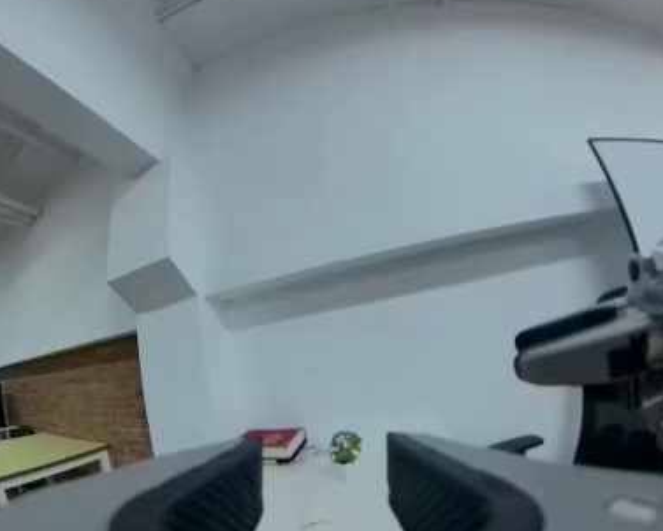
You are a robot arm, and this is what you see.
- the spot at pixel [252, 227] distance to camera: 1.06 meters
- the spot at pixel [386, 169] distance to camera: 0.99 meters
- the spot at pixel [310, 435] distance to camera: 0.94 meters
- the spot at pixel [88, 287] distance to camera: 1.32 meters
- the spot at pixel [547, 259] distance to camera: 0.92 meters
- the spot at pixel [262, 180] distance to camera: 1.11 meters
